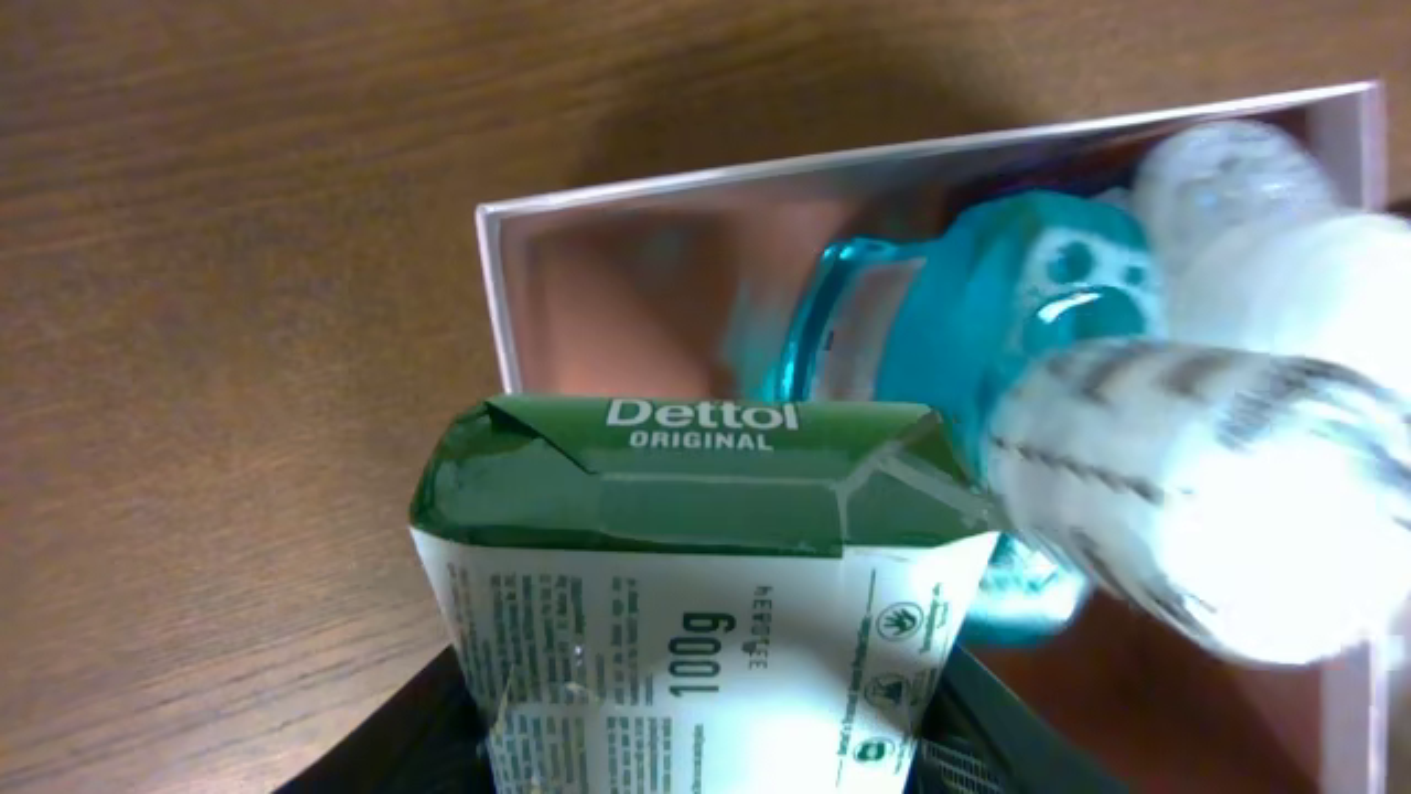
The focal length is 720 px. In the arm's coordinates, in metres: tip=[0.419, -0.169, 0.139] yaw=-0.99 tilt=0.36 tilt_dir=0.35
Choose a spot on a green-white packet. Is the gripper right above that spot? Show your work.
Green-white packet: pixel (702, 561)
Going straight down, the gripper lands at: (701, 652)
Error right in the image ≈ -0.003 m
Error up in the image ≈ 0.023 m
Image right, in the arm's axes = (cos(yaw), sin(yaw)) = (cos(-0.99), sin(-0.99)) = (0.549, -0.836)
Image up, in the arm's axes = (-sin(yaw), cos(yaw)) = (0.836, 0.549)
Move = error right · image right + error up · image up = -0.003 · (0.549, -0.836) + 0.023 · (0.836, 0.549) = (0.018, 0.015) m
New position = tip + move = (0.419, -0.169) + (0.018, 0.015) = (0.437, -0.154) m
Distance to move = √(0.018² + 0.015²) = 0.023 m
Lined up (within 0.02 m)? 0.023 ≥ 0.02, so no
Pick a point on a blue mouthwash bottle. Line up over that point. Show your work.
Blue mouthwash bottle: pixel (929, 318)
Going straight down, the gripper lands at: (701, 652)
Error right in the image ≈ 0.040 m
Error up in the image ≈ 0.044 m
Image right, in the arm's axes = (cos(yaw), sin(yaw)) = (cos(-0.99), sin(-0.99)) = (0.549, -0.836)
Image up, in the arm's axes = (-sin(yaw), cos(yaw)) = (0.836, 0.549)
Move = error right · image right + error up · image up = 0.040 · (0.549, -0.836) + 0.044 · (0.836, 0.549) = (0.059, -0.009) m
New position = tip + move = (0.419, -0.169) + (0.059, -0.009) = (0.478, -0.178) m
Distance to move = √(0.059² + (-0.009)²) = 0.060 m
Lined up before moving (within 0.02 m)? 0.060 ≥ 0.02, so no
